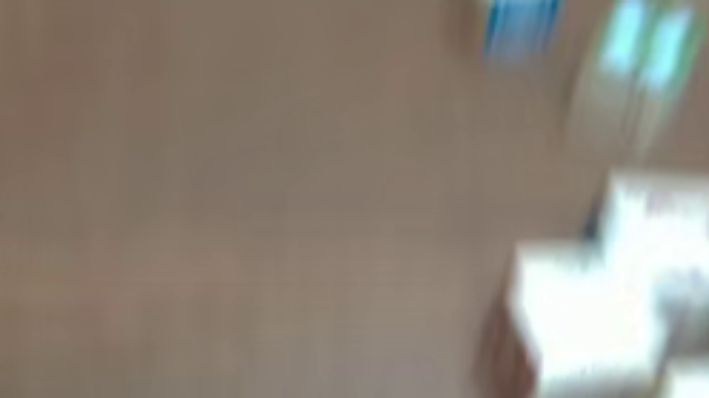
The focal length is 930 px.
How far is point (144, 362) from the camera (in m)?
0.244
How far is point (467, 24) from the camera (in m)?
0.367
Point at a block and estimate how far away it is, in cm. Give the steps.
Location: (576, 345)
Edge pixels: (491, 328), (652, 379)
Size in the image = √((652 − 491)² + (379 − 328)²) = 169 px
Actual size ≈ 4.0 cm
Depth = focal length × actual size ÷ size in the image = 930 × 4.0 ÷ 169 = 22.0 cm
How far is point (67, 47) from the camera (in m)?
0.343
